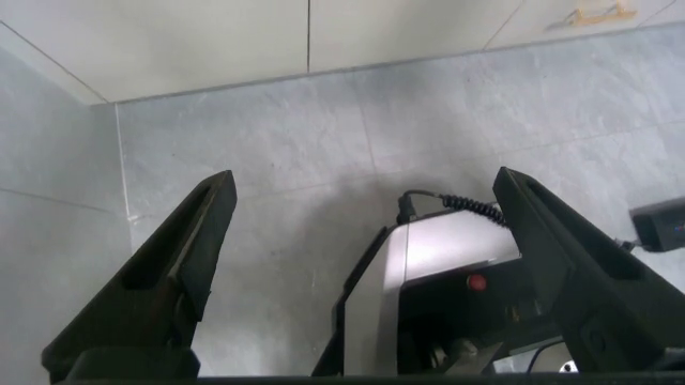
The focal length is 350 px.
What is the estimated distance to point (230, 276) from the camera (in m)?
0.783

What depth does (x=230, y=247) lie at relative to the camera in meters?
0.789

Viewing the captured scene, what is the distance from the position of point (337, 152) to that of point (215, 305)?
1.467 ft

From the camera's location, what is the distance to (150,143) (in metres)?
0.817

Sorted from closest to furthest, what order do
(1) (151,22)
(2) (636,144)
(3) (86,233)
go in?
(1) (151,22) → (3) (86,233) → (2) (636,144)

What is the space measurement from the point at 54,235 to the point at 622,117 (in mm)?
1309

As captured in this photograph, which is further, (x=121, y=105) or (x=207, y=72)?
(x=121, y=105)

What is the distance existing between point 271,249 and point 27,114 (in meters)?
0.486

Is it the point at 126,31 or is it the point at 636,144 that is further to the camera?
the point at 636,144

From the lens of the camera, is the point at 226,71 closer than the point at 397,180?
Yes

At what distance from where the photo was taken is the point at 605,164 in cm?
90.3

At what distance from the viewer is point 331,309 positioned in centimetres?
78.6

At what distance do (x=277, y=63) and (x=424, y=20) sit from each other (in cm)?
29.8

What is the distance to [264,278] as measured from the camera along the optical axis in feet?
2.581

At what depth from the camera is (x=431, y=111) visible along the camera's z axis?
88.8cm

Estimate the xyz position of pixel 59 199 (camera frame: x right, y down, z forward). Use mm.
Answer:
(-458, 4, 569)

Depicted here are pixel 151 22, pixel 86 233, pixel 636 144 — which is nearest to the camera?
pixel 151 22

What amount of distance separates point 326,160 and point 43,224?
543 millimetres

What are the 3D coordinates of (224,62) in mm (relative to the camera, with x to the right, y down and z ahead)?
(-212, -249, 644)

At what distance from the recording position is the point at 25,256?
48.0 centimetres

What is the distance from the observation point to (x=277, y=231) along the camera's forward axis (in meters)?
0.806

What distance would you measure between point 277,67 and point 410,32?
0.278 meters

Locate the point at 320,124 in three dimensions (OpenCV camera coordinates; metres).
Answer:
(-0.045, -0.178, 0.859)
